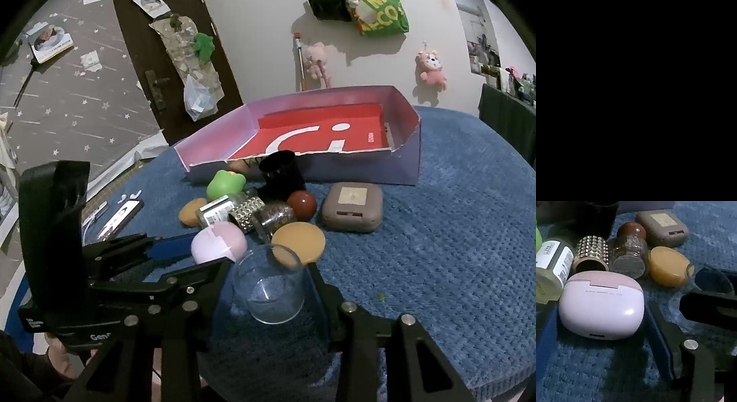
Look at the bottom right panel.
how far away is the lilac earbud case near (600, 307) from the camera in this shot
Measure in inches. about 4.0 in
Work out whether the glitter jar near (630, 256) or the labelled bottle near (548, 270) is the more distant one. the glitter jar
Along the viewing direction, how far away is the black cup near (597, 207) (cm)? about 12.9 cm
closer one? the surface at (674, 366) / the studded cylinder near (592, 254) the surface at (674, 366)
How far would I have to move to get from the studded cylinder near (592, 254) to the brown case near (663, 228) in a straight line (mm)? about 76 mm
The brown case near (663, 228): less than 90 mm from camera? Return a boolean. false
